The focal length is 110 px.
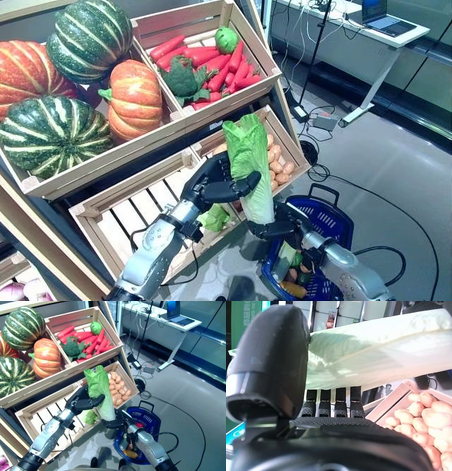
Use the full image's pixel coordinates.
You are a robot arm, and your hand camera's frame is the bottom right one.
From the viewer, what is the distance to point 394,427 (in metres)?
0.57

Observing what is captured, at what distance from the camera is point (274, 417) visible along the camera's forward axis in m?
0.05

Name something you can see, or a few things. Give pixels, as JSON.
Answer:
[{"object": "leaves", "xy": [377, 350]}]

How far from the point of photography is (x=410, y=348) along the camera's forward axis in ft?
0.32

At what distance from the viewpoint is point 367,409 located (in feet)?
2.28

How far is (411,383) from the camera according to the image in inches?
22.40
